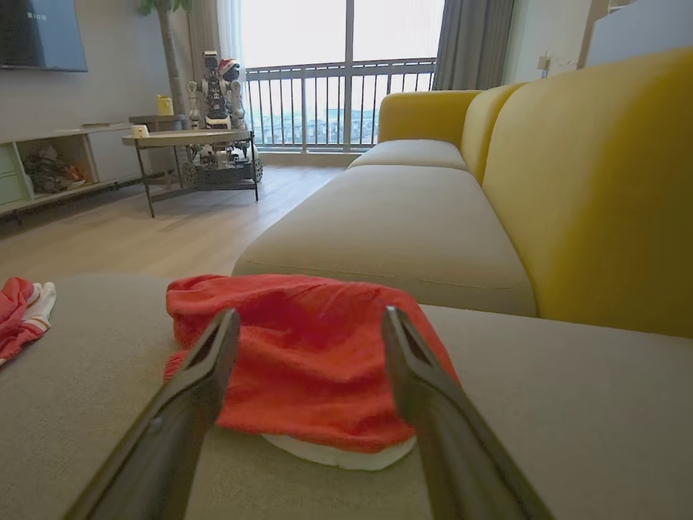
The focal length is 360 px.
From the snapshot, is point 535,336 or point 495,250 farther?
point 495,250

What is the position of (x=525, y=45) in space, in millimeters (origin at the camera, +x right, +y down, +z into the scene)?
(1057, -1266, 2203)

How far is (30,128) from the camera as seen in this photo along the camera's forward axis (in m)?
1.883

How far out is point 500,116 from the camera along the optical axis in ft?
4.131

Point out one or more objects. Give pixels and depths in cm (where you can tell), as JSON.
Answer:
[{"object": "table", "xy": [190, 138]}, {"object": "garment", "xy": [304, 361], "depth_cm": 25.4}]

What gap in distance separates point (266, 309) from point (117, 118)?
289.0cm

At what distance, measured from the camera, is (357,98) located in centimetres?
324.7

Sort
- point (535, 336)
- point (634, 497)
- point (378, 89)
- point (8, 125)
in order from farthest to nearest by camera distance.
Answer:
1. point (378, 89)
2. point (8, 125)
3. point (535, 336)
4. point (634, 497)

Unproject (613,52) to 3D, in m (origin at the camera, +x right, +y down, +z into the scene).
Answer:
(0.831, -0.648, 1.174)

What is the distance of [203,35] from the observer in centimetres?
301.4

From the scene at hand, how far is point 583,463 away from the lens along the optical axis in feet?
0.812

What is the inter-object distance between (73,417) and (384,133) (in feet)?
8.301

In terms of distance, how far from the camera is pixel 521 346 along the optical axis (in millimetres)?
372

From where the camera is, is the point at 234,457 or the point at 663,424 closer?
the point at 234,457

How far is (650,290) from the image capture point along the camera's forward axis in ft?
1.581

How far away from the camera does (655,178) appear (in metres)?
0.444

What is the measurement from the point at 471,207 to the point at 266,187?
1913 millimetres

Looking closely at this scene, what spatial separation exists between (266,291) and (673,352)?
399mm
